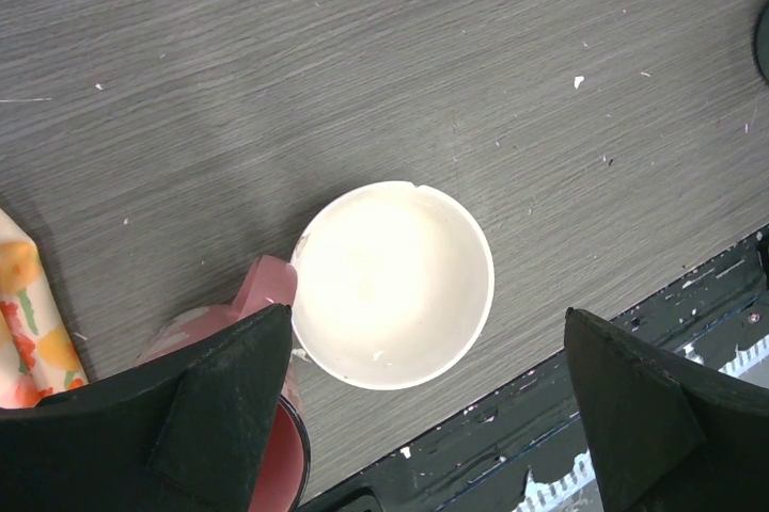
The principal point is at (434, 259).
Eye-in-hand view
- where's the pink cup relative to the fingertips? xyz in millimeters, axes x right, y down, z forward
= (-66, -7, 42)
